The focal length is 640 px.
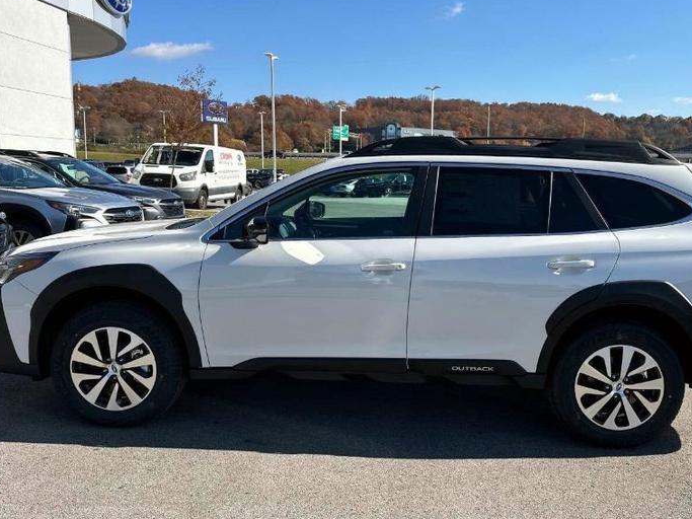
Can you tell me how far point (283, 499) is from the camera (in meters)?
3.15

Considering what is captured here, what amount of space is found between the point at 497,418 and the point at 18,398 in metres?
3.22

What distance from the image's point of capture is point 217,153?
917 inches

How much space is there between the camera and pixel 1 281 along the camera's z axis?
13.2ft

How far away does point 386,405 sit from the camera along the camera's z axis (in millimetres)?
4353

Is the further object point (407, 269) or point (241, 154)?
point (241, 154)

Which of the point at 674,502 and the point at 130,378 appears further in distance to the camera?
the point at 130,378

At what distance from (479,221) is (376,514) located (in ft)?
5.53

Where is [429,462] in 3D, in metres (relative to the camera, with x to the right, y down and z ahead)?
(0.46, 1.12, 3.51)

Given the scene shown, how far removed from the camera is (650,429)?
11.6 ft

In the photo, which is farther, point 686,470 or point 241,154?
point 241,154

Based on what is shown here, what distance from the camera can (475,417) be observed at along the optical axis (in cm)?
414

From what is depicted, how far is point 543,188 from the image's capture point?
366cm

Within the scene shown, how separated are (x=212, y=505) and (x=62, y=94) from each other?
24.9 meters

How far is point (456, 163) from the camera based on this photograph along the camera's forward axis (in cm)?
377

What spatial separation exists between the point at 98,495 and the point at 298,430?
118 cm

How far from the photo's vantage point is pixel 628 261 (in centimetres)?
344

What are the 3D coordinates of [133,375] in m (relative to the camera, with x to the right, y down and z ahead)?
(-1.25, 0.68, 3.87)

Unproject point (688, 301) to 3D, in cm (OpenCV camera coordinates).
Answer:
(188, 23, 339)

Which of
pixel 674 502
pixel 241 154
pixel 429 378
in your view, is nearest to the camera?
pixel 674 502

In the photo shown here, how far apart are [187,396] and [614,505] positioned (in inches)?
111

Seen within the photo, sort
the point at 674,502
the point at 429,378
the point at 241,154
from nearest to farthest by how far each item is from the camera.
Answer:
1. the point at 674,502
2. the point at 429,378
3. the point at 241,154

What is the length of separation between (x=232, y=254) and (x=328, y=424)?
4.03 ft
